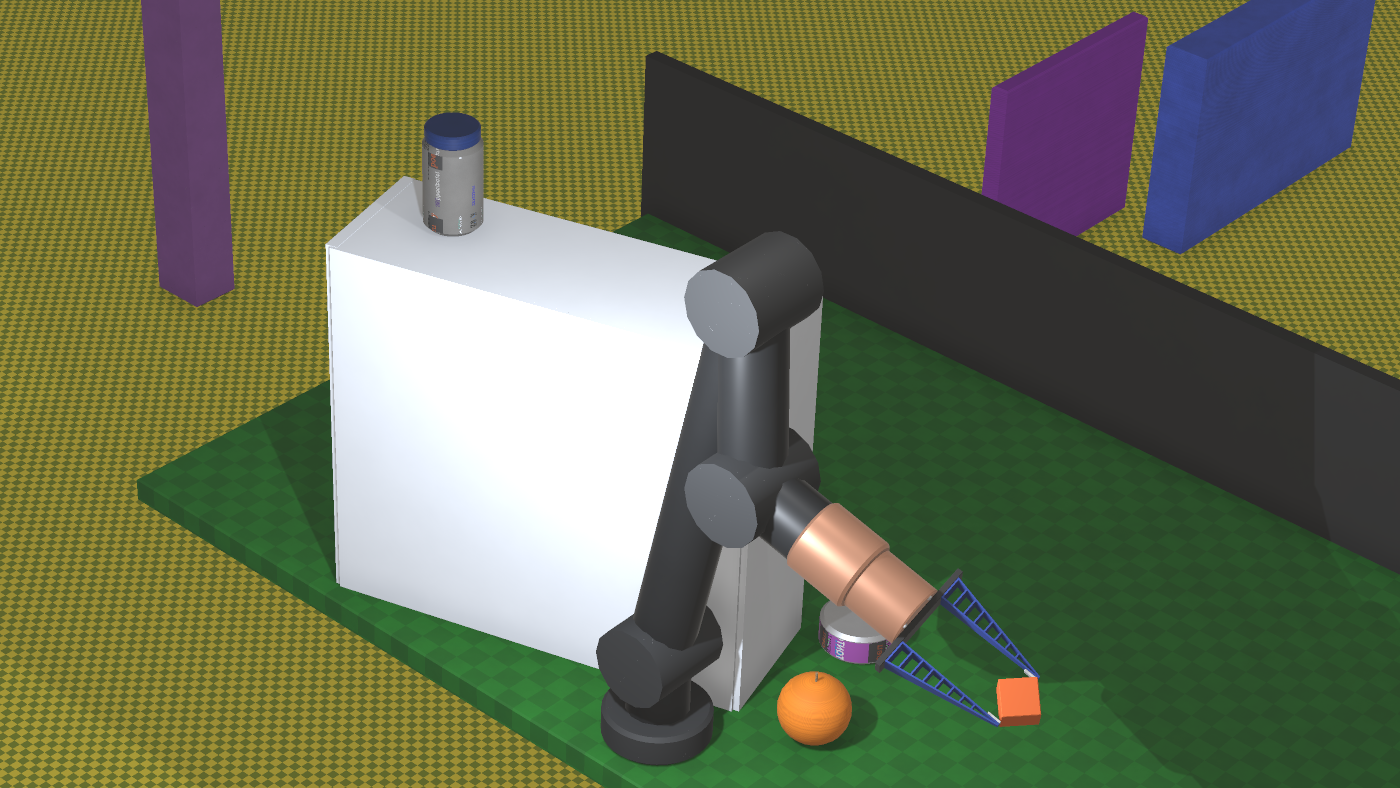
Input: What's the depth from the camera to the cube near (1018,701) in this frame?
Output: 2.84 m
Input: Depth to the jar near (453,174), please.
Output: 3.15 m
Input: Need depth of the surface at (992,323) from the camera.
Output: 3.75 m
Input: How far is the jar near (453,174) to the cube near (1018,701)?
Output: 0.78 m
